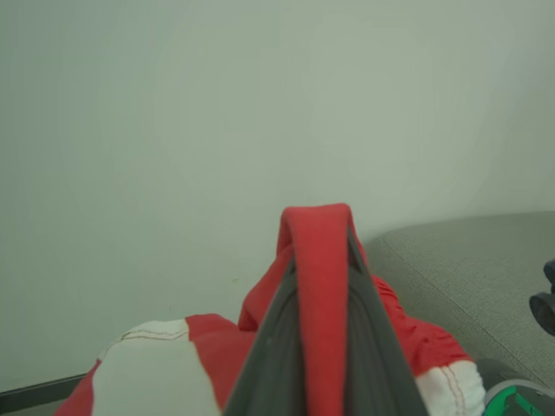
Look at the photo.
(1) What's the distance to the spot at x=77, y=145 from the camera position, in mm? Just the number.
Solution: 442
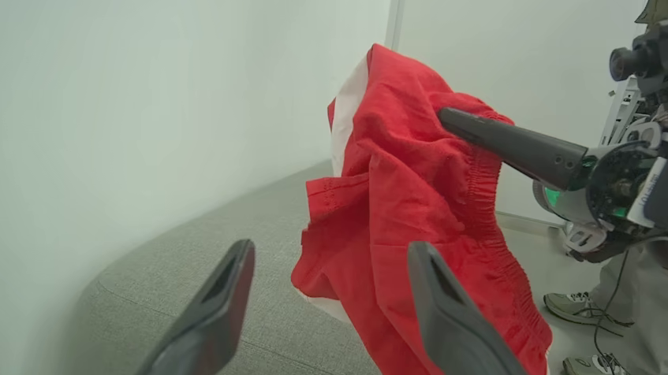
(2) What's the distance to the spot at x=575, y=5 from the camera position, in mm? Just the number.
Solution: 1480
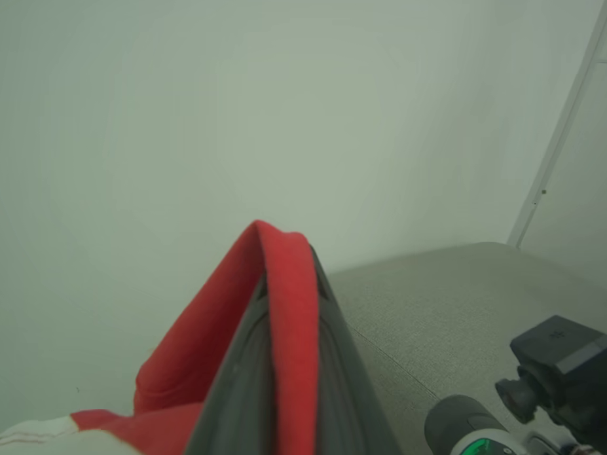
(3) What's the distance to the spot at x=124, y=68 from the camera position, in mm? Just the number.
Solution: 389
